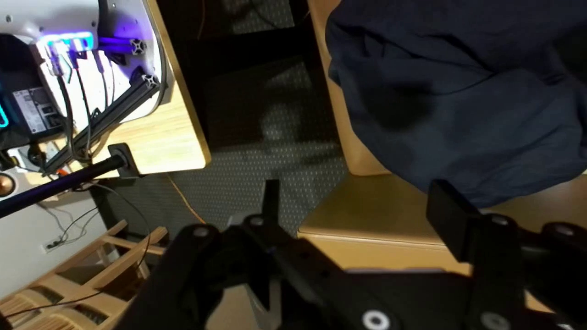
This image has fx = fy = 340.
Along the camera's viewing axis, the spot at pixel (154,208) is 2.211 metres out.
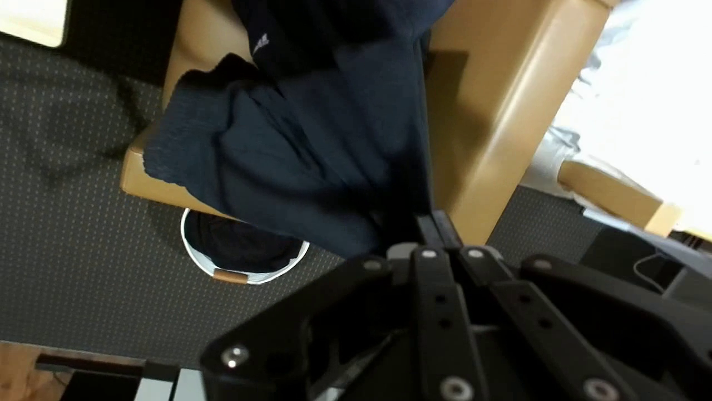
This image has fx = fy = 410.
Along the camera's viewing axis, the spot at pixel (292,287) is 1.797 metres out.
